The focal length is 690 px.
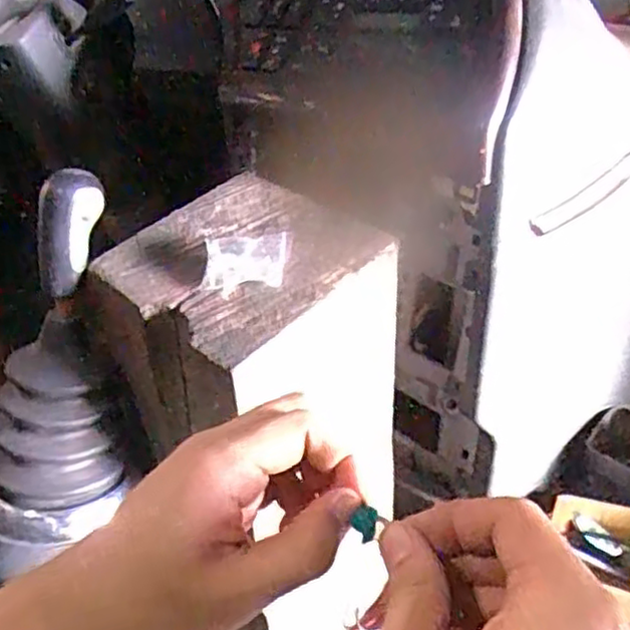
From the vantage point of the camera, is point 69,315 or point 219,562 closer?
point 219,562

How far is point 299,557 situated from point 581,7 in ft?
2.025

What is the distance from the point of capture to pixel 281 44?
77.5cm

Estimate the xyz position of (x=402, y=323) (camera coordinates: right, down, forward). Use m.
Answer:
(0.100, 0.009, 0.814)

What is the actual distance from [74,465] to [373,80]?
481 millimetres

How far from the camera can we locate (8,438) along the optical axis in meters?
0.612

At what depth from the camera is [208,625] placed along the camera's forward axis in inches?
10.86

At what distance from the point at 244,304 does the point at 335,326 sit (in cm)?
8.2

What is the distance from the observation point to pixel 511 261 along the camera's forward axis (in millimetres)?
673

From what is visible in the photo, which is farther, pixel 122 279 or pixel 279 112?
pixel 279 112

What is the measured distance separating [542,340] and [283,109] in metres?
0.395

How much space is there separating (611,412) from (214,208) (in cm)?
63.5

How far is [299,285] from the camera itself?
0.555 meters

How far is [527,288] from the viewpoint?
72.0cm

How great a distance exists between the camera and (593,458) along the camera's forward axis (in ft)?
3.051

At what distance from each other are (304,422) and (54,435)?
0.382 metres

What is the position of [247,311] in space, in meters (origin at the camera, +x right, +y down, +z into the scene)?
(-0.053, -0.003, 0.533)

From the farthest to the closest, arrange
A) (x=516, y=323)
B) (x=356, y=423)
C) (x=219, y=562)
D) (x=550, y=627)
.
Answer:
(x=516, y=323) > (x=356, y=423) > (x=219, y=562) > (x=550, y=627)

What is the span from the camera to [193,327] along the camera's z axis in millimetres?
527

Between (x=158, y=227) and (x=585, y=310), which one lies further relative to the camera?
(x=585, y=310)

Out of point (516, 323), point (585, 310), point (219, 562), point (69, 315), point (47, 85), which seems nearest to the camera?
point (219, 562)

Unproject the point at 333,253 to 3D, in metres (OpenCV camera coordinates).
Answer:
(0.015, -0.052, 0.581)

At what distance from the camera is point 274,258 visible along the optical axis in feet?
1.835
